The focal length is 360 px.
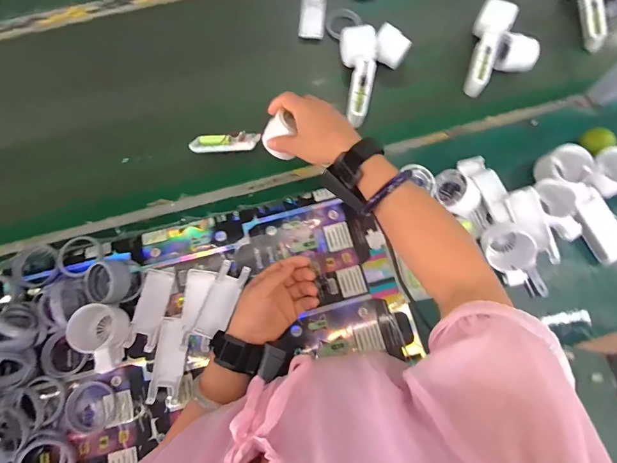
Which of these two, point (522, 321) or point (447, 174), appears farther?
point (447, 174)

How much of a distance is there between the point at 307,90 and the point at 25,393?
0.700m

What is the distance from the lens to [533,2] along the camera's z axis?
68.0cm

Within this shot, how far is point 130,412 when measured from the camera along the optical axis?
46.4cm

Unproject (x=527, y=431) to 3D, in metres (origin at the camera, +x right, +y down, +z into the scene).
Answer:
(0.117, 0.107, 0.191)

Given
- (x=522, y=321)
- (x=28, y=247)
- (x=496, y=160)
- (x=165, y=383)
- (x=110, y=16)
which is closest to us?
(x=522, y=321)

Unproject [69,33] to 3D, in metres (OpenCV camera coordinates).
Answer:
(-0.432, -0.358, 0.650)

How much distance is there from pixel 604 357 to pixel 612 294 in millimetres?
858

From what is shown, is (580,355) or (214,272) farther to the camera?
(580,355)

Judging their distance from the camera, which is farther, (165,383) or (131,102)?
(131,102)

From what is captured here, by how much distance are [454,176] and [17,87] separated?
0.790 metres

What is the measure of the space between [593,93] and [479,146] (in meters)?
0.195

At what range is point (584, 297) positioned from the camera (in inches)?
19.23

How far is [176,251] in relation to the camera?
1.691 ft

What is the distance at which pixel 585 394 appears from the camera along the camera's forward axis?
1.145 metres

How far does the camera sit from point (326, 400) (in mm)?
303

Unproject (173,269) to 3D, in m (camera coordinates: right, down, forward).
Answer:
(-0.192, 0.054, 0.511)

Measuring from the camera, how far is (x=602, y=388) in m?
1.116

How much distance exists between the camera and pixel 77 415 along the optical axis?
46.0 cm

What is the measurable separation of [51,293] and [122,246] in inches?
4.08

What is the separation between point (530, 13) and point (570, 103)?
0.728ft

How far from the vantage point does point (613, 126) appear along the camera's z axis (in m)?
0.586

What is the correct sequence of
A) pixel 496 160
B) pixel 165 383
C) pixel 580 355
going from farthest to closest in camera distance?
pixel 580 355
pixel 496 160
pixel 165 383
